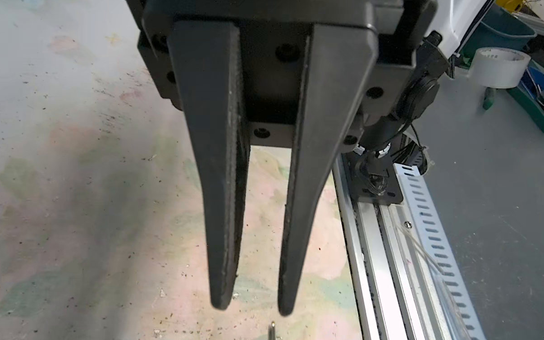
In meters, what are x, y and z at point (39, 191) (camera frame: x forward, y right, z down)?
(0.287, -0.221, 0.020)

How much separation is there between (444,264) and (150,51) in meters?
0.366

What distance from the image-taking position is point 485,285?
0.339 m

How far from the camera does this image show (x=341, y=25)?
92 mm

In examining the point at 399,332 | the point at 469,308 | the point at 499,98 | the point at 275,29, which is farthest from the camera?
the point at 499,98

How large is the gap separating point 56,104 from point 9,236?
16.3 centimetres

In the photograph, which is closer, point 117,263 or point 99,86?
point 117,263

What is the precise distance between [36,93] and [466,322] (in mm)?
533

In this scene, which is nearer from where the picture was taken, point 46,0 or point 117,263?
point 117,263

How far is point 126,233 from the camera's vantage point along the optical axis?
280 mm

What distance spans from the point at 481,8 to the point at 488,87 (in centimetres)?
42.7

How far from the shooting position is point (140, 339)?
226 millimetres

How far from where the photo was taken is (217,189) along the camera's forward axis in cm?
8.8

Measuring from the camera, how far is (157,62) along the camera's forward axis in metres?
0.109

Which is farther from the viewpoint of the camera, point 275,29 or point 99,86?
point 99,86

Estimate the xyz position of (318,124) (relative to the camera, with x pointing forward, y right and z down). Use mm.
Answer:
(92, 14, -12)

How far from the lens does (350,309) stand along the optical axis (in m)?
0.284

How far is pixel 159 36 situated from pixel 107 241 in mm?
226

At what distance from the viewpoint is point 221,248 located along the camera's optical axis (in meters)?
0.091

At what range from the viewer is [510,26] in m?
0.733

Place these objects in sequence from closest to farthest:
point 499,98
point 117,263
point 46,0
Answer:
point 117,263 < point 46,0 < point 499,98

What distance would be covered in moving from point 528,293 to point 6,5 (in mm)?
769

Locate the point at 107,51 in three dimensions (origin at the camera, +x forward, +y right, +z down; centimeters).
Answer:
(44.4, -23.0, -15.1)
